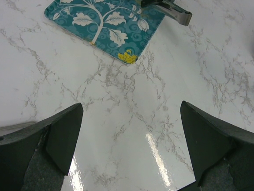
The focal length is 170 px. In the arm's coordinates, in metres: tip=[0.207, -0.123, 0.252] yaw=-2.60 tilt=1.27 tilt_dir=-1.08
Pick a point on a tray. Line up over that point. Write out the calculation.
Tray: at (104, 23)
Going straight down, the gripper lands at: (113, 136)
Offset right in the picture: about -0.036 m
Offset up in the picture: about 0.288 m
Picture right, in the arm's axes = (cos(yaw), sin(yaw)) = (cos(-2.60), sin(-2.60)) = (-0.857, -0.516)
Picture up, in the arm's axes = (-sin(yaw), cos(yaw)) = (0.516, -0.857)
Move = offset right * picture right + offset up * picture up = -0.036 * (-0.857, -0.516) + 0.288 * (0.516, -0.857) = (0.179, -0.228) m
New position = tip + move = (0.207, -0.123) + (0.179, -0.228) = (0.386, -0.351) m
Length of the move = sqrt(0.179^2 + (-0.228)^2) = 0.290 m
Lined up before the move (within 0.02 m)? 0.290 >= 0.02, so no
